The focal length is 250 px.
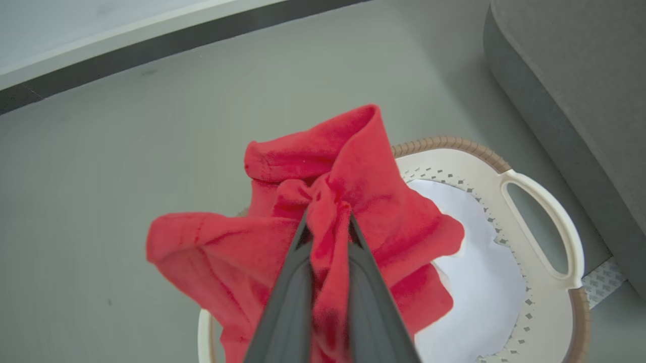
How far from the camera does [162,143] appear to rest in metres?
0.398

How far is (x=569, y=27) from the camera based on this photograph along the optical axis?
0.256 metres

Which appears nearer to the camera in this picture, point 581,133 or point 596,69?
point 596,69

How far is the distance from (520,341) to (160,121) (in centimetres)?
56.2

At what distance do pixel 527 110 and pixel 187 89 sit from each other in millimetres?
543

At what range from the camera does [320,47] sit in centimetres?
46.9

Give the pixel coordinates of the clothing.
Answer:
[373,201]

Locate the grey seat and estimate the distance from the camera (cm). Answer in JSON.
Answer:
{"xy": [580, 91], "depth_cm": 27.0}

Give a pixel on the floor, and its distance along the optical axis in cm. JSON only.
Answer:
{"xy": [126, 152], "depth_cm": 39.1}

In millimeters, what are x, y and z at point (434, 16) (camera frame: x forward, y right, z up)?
(507, 233, 371)

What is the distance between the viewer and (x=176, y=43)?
0.431 meters

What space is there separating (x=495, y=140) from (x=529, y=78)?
0.124m

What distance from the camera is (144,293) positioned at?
33.2cm

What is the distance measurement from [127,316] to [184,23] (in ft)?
1.515

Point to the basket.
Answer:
[537,212]

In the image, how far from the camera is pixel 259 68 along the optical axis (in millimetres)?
449

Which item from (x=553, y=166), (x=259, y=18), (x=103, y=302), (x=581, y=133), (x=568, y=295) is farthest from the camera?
(x=259, y=18)

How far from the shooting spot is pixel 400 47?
1.575ft

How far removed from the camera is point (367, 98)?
0.443m

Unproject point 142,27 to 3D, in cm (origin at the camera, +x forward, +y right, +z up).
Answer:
(37.9, -29.2, 26.5)
